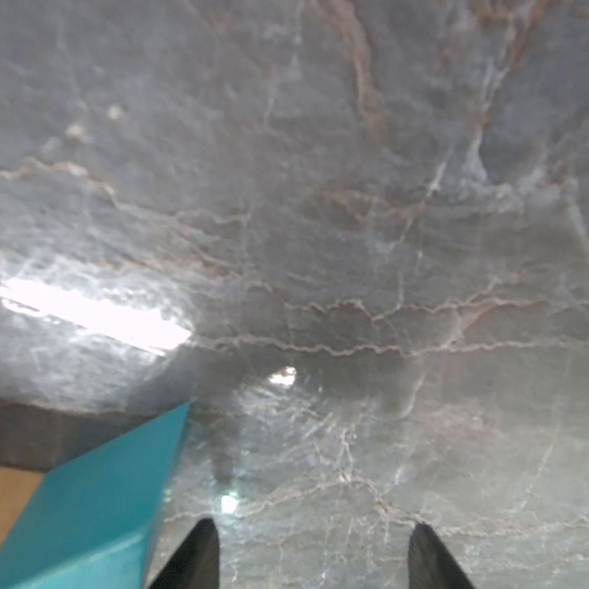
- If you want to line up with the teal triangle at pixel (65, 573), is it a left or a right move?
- left
